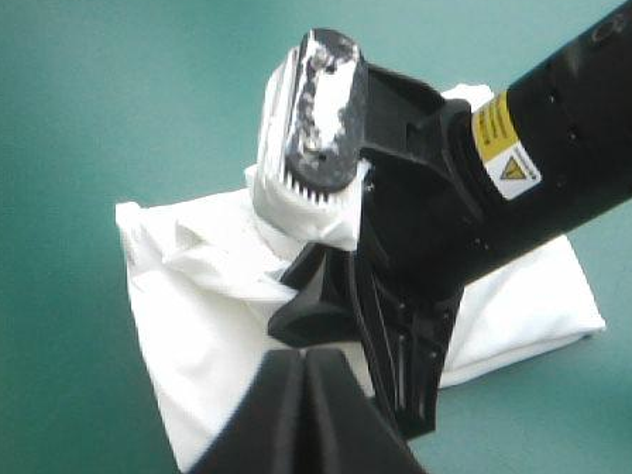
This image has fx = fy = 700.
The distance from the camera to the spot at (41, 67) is 485 millimetres.
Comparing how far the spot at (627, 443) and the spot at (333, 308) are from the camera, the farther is the spot at (627, 443).
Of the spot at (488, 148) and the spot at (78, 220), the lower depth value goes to the spot at (488, 148).
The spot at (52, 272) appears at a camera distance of 434 millimetres.
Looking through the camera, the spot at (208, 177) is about 459 millimetres away.
